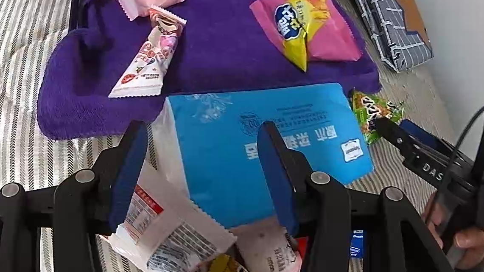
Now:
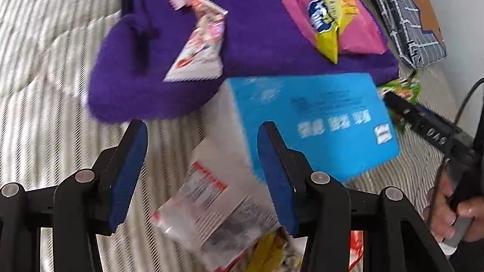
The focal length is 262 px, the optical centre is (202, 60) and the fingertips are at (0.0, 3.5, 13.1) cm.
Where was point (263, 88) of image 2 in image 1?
[207, 105]
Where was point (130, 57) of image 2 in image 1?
[78, 71]
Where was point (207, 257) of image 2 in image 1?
out of view
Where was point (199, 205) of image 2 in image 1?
[136, 227]
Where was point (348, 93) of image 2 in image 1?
[311, 107]
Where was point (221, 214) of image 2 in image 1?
[158, 238]
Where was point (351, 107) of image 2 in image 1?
[312, 123]
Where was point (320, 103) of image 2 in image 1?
[275, 120]
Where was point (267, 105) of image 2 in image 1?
[211, 123]
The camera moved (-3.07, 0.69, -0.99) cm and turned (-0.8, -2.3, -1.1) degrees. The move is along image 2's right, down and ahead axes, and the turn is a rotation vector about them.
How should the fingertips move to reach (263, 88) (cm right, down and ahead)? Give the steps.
Same point in image 1: (207, 105)
Lens distortion: small
With the camera's turn undone = (207, 105) rotated by (0.8, 2.3, 1.1) degrees = (217, 101)
Disparity in x = 217 - 263 = -46 px
Pixels from centre = 217 - 202 = 15 px
Depth = (focal length × move right - pixels from centre × move ahead) / disparity = (262 × (-3.07) - 15 × (-0.99)) / (-46) = (-804.34 - (-14.85)) / (-46) = -789.49 / (-46) = 17.2 cm
Right of the camera = (x - centre x) × depth / focal length = (263 - 202) × 17.2 / 262 = 4.0 cm
Down from the camera = (y - centre y) × depth / focal length = (88 - 60) × 17.2 / 262 = 1.8 cm
Offset = (right, down, depth) - fingertips = (4.0, 1.8, 17.2) - (0.0, 3.5, 13.1) = (4.0, -1.7, 4.1) cm
Between the fingers? no
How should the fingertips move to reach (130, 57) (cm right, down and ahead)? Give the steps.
Same point in image 1: (78, 71)
Lens distortion: too large to triangulate
Depth ≈ 17.6 cm
Right of the camera ≈ -5.0 cm
Down from the camera ≈ -0.2 cm
Offset = (right, down, depth) - fingertips = (-5.0, -0.2, 17.6) - (0.0, 3.5, 13.1) = (-5.0, -3.7, 4.5) cm
Between the fingers? no
